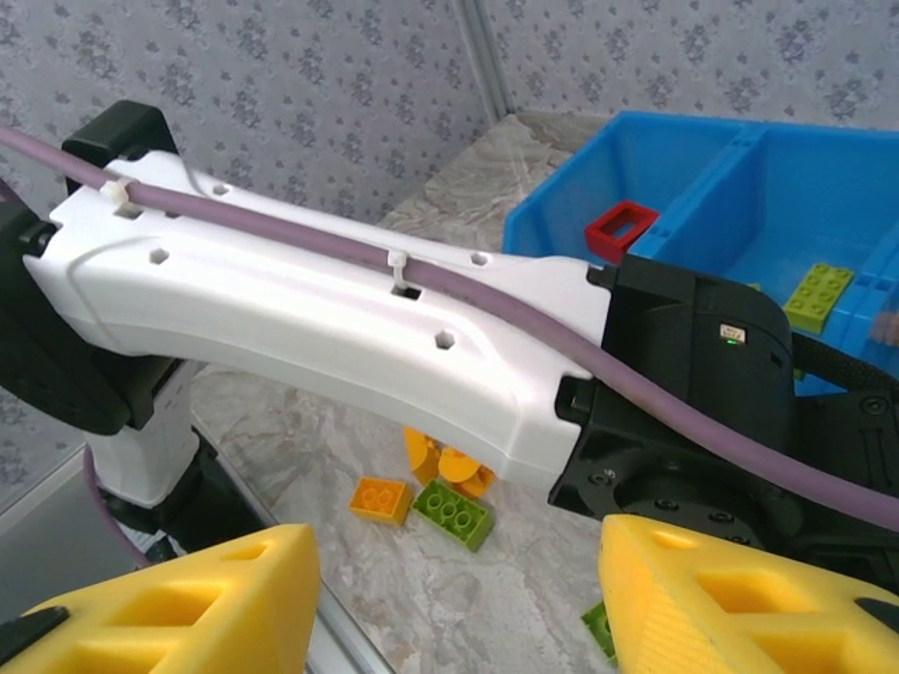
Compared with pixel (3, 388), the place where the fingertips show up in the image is lower.
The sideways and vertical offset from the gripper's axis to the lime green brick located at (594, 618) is 0.094 m to the right and 0.249 m down.
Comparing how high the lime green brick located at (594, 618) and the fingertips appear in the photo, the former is lower.
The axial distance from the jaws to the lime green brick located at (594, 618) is 0.176 m.
